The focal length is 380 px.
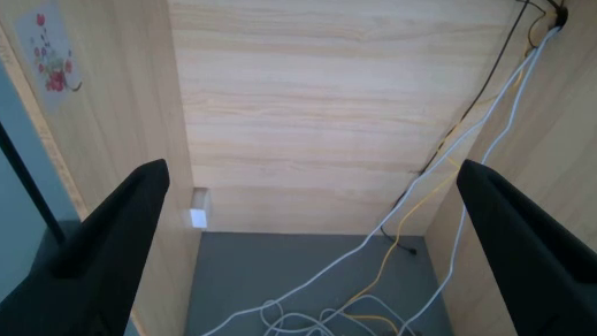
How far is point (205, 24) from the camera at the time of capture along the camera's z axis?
0.741 meters

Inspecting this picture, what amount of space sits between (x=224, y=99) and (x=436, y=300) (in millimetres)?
790

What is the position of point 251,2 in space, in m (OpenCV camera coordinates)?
(-0.085, -0.295, 0.723)

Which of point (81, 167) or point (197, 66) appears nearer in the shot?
point (81, 167)

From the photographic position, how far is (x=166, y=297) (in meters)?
0.743

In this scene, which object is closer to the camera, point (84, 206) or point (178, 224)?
point (84, 206)

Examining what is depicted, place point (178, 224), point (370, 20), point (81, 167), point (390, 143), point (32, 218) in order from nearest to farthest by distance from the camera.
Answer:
point (81, 167), point (370, 20), point (178, 224), point (390, 143), point (32, 218)

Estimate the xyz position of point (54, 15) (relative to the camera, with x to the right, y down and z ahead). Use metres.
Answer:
(-0.207, -0.129, 0.336)

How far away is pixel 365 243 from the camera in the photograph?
117.7 cm

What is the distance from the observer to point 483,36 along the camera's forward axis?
79.7cm

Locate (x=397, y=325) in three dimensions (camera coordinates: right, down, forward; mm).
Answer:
(263, 421, 1028)

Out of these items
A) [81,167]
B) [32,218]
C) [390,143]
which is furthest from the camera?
[32,218]

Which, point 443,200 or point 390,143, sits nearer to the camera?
point 390,143

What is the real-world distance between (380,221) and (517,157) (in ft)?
1.446

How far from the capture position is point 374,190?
108.3 centimetres

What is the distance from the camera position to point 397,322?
103.2cm

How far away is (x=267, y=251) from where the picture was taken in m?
1.124

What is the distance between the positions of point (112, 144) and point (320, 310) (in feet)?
2.466

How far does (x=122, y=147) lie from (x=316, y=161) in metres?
0.572

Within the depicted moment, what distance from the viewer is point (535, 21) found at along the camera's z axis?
77.5cm

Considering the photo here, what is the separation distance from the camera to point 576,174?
0.699m

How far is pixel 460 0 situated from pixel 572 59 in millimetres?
221

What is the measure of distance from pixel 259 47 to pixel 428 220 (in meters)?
0.728
